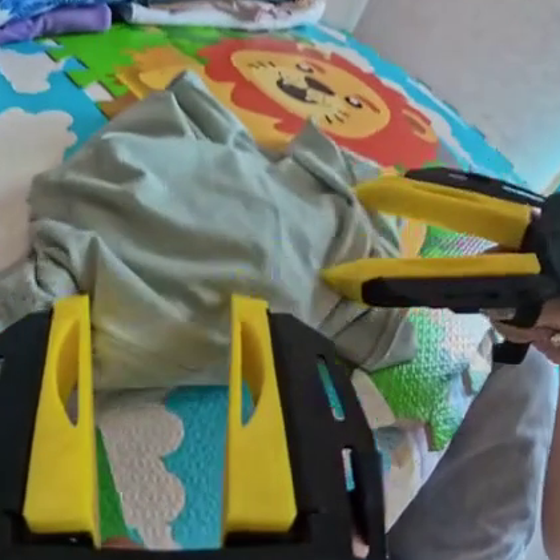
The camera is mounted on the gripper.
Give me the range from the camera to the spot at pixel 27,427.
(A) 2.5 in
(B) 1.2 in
(A)
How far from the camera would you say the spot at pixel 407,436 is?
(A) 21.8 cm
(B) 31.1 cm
(B)
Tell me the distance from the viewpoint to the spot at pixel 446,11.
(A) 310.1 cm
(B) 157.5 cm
(B)
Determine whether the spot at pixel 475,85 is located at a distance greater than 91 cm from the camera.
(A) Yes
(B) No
(A)
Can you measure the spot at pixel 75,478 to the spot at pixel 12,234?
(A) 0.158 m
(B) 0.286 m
(B)
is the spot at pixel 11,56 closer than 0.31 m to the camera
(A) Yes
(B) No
(B)
